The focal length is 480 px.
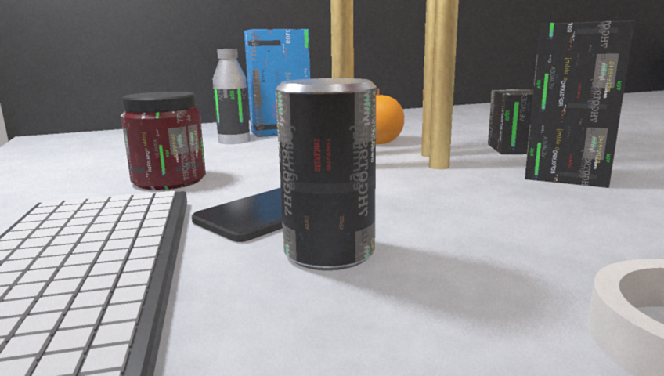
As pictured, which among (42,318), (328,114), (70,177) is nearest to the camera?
(42,318)

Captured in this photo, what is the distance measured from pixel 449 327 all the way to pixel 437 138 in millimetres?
343

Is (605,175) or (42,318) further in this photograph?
(605,175)

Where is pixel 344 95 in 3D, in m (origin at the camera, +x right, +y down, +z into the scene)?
(0.008, -0.055, 0.285)

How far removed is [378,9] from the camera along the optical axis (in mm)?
1030

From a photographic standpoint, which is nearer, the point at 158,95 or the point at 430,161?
the point at 158,95

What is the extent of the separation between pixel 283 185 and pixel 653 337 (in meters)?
0.214

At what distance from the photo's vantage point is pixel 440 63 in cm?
53.9

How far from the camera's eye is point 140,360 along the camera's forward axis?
209 mm

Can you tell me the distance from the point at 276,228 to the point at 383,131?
0.342 m

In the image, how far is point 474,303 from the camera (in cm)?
27.6

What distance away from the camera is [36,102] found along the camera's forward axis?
0.846 meters

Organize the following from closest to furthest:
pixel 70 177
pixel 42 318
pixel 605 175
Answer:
pixel 42 318, pixel 605 175, pixel 70 177

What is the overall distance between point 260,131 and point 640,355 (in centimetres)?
66.3

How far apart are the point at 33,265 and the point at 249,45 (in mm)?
552

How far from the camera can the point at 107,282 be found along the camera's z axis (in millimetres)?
273

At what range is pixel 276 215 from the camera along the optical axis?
1.325 feet

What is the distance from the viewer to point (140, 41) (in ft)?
2.888

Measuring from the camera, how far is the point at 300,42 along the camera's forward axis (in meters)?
0.781

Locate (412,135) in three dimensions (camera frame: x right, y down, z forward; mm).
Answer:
(132, -86, 786)

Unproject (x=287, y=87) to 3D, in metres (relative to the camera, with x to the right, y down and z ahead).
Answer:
(-0.027, -0.062, 0.295)

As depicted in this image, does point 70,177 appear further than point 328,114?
Yes

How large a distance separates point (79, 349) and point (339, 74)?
0.406 meters
